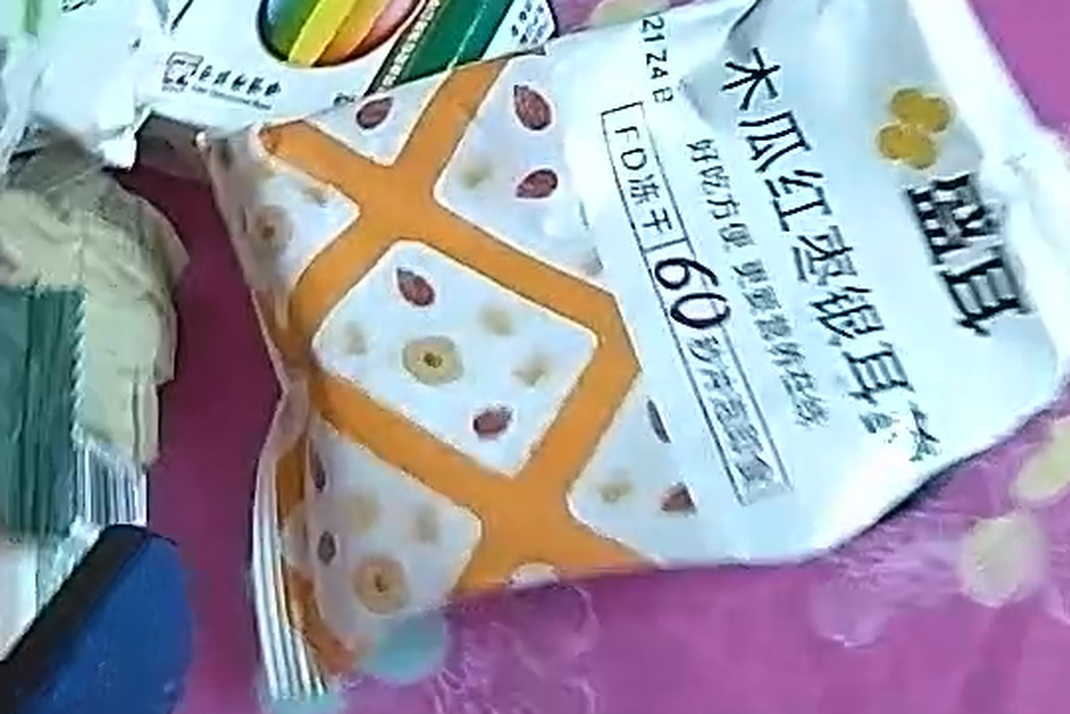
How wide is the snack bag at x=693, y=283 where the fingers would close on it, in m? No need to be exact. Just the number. 0.08
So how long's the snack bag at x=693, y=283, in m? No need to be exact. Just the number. 0.13
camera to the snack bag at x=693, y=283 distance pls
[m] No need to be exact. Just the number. 0.18
